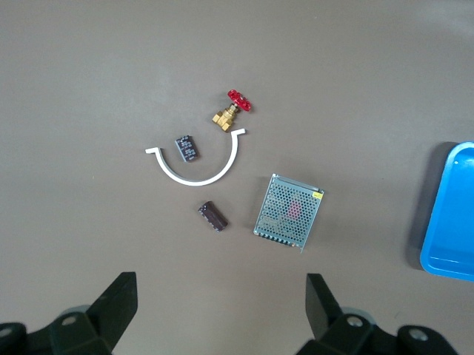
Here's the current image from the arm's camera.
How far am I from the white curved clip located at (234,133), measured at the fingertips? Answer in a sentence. Measured from the fingertips, the white curved clip located at (234,133) is 41.4 cm away.
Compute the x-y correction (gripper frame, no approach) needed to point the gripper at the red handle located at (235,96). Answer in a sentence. To line the gripper up with the red handle located at (235,96) in its own frame, it should move 0.3 cm to the right and 18.4 cm up.
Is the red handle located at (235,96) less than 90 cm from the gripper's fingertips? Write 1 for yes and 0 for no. 1
